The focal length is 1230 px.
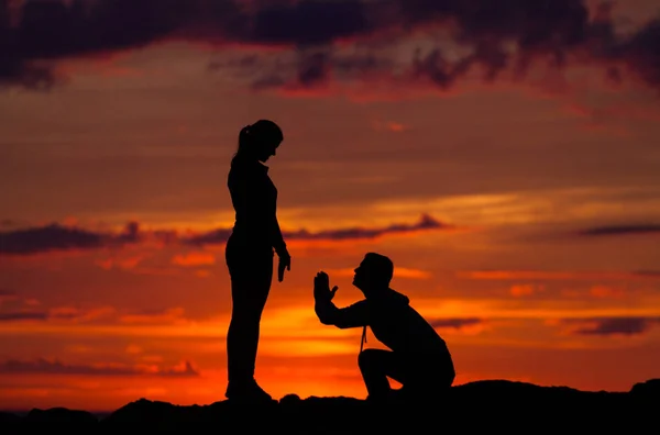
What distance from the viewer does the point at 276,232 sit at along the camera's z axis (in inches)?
722

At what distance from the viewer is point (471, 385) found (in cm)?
1767

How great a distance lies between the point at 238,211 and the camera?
18.3 m

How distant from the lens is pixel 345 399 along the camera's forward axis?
707 inches

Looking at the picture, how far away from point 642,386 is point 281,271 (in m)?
5.80

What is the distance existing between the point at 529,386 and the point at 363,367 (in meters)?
2.78

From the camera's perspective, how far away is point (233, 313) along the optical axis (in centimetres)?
1816

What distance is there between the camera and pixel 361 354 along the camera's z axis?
16.6m

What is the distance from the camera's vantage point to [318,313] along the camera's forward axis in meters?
16.8

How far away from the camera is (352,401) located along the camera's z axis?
17.8 meters

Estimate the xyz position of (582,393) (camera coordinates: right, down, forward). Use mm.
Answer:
(3728, 2607, 18125)

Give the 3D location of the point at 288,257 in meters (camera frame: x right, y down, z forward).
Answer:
(-0.62, 0.61, 18.50)

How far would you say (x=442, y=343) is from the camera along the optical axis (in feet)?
54.5

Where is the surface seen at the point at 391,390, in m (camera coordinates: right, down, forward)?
(0.84, 2.38, 16.83)

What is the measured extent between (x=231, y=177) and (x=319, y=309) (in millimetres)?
2814
